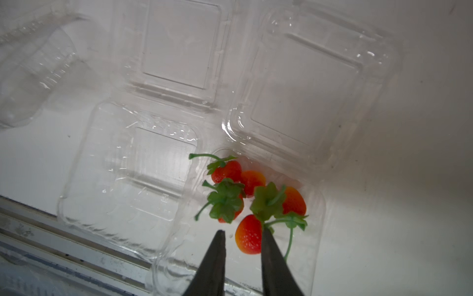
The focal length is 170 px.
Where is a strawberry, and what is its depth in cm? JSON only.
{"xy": [248, 234], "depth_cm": 13.2}
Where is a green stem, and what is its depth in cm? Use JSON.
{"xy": [209, 202], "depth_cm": 13.6}
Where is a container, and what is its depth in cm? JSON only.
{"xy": [257, 80], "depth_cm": 14.8}
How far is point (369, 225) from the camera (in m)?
0.15
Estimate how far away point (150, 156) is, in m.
0.17
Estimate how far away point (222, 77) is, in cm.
15.1
